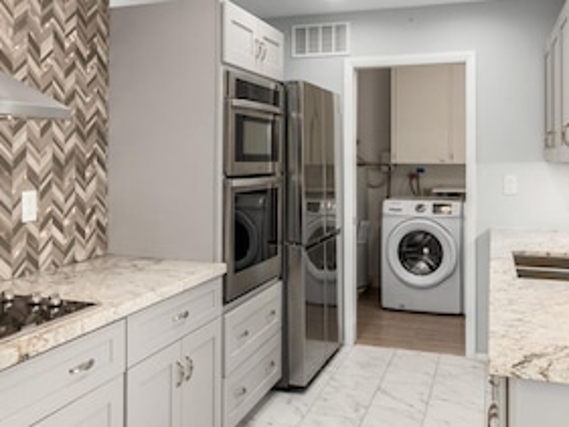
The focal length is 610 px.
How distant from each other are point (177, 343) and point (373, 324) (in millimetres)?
2901

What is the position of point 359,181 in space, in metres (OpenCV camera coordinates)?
(0.73, -0.33, 6.00)

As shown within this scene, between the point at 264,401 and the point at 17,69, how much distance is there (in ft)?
7.09

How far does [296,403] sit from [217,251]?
118cm

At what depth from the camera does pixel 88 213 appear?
2.80m

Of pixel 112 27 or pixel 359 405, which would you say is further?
pixel 359 405

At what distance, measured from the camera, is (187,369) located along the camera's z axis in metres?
2.53

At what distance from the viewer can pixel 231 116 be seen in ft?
9.16

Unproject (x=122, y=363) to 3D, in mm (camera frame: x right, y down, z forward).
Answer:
(-538, 487, 2101)

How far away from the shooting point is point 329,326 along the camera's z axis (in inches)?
162

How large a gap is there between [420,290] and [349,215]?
132 cm

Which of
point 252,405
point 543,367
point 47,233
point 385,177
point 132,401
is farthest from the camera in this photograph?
point 385,177

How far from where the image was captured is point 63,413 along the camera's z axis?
1.84 m

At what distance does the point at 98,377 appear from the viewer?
1982mm

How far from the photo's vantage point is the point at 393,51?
4202 millimetres

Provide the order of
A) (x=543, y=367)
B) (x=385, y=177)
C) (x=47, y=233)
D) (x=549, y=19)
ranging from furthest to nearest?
(x=385, y=177), (x=549, y=19), (x=47, y=233), (x=543, y=367)

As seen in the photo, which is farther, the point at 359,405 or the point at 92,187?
the point at 359,405

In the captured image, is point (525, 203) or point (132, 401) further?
point (525, 203)

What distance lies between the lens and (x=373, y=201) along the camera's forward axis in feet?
20.2

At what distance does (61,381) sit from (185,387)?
77cm

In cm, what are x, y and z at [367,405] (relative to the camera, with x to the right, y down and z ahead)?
(45, 102, 348)

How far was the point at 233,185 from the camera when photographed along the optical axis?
2823 mm

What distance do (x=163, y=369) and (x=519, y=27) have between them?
10.2 ft
